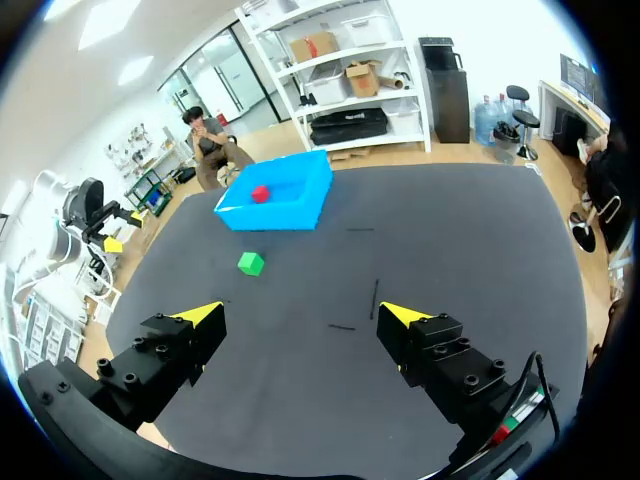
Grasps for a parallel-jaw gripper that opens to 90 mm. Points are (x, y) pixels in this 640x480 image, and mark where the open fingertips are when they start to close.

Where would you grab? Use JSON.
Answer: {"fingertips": [[251, 251], [259, 282]]}

